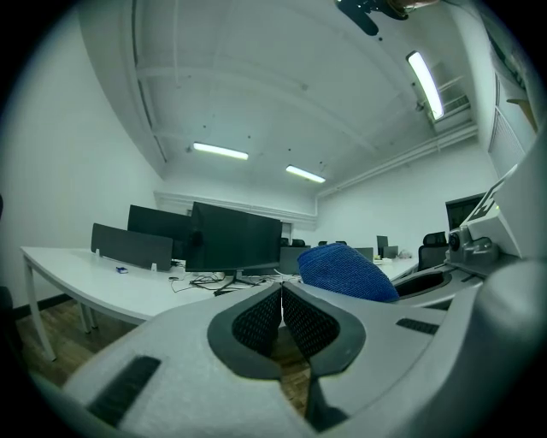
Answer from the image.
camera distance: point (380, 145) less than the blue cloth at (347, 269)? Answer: no
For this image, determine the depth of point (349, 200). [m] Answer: ~3.53 metres
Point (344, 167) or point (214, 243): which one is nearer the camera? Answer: point (214, 243)
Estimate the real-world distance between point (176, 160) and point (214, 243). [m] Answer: ~4.13 metres
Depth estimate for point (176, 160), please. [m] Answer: ~3.12 metres
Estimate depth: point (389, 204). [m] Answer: ~2.53 metres
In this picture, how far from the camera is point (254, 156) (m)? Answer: ~3.39 metres
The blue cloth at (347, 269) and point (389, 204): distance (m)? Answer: ~3.57 metres
